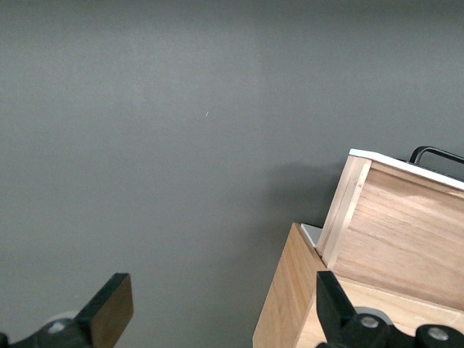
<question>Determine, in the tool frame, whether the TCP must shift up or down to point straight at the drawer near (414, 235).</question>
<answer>It's down in the gripper's frame.</answer>
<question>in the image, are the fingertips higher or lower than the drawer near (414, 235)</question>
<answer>In the image, the fingertips appear lower than the drawer near (414, 235).</answer>
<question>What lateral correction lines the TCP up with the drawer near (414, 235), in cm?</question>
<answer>It comes to 25.9 cm to the right.</answer>
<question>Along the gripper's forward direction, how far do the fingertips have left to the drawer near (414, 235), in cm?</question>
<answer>About 29.7 cm, forward only.</answer>
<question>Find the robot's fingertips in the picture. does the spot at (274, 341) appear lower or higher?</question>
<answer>The spot at (274, 341) is lower in the picture.</answer>
